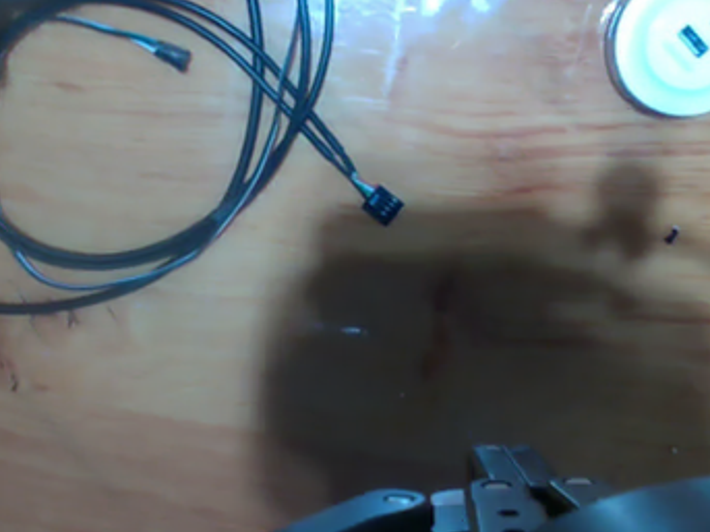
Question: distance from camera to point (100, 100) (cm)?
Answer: About 40.9 cm from the camera.

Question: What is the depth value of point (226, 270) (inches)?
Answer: Close to 16.8 in.

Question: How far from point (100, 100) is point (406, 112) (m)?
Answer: Best guess: 0.135 m.

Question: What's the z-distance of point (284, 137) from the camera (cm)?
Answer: I'd estimate 40.0 cm.

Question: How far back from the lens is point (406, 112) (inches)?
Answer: It's 16.1 in away.

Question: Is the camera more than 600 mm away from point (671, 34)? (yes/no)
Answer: No

